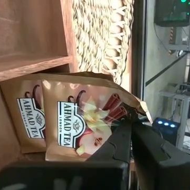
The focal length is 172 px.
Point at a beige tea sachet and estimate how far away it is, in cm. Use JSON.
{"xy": [83, 122], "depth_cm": 11.0}
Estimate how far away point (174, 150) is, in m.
0.067
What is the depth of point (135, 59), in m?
0.295
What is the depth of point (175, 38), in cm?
285.0
